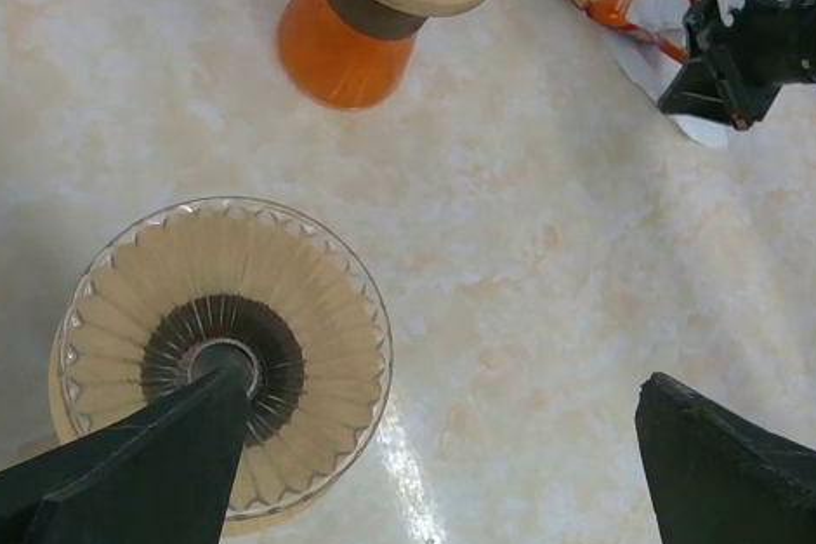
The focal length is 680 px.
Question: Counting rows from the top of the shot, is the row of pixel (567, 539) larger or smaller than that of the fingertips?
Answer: Larger

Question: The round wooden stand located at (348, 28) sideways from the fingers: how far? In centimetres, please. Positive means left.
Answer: +5.3

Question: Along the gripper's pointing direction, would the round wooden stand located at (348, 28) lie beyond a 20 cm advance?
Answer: Yes

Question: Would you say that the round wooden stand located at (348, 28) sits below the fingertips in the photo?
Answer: No

